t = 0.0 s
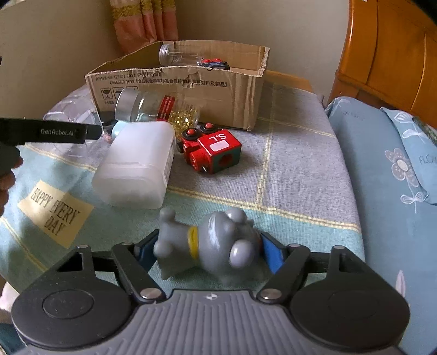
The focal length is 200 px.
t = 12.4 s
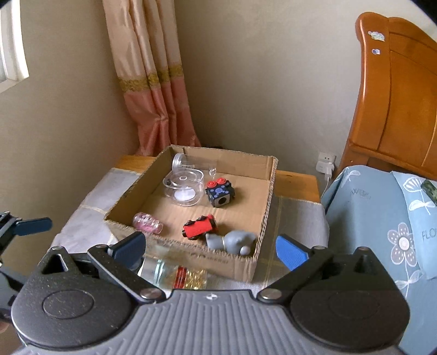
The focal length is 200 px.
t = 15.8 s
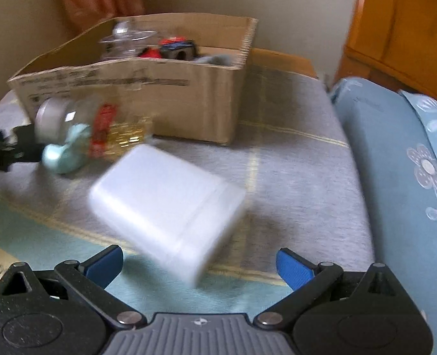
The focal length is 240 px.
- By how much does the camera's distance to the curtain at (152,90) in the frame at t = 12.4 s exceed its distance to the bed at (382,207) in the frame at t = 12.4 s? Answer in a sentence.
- The curtain at (152,90) in the frame at t = 12.4 s sits deeper in the scene than the bed at (382,207) in the frame at t = 12.4 s, by 0.153 meters.
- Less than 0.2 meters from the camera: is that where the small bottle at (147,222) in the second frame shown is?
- no
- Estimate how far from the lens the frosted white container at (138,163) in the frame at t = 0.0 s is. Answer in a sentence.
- The camera sees the frosted white container at (138,163) in the frame at t = 0.0 s at a depth of 0.161 meters.
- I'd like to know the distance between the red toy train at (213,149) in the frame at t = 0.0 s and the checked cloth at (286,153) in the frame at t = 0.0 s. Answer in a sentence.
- The real-world distance between the red toy train at (213,149) in the frame at t = 0.0 s and the checked cloth at (286,153) in the frame at t = 0.0 s is approximately 0.098 meters.
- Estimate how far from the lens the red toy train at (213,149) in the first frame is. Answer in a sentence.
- Relative to the camera, the red toy train at (213,149) in the first frame sits at a depth of 0.194 meters.
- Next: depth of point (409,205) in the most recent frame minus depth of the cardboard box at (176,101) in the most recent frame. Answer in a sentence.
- Along the viewing axis, point (409,205) in the most recent frame lies beyond the cardboard box at (176,101) in the most recent frame by 0.140 meters.
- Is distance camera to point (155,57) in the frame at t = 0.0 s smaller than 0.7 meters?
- yes
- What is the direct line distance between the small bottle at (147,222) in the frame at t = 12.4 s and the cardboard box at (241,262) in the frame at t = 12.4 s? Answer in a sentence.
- distance from the small bottle at (147,222) in the frame at t = 12.4 s to the cardboard box at (241,262) in the frame at t = 12.4 s is roughly 0.185 meters
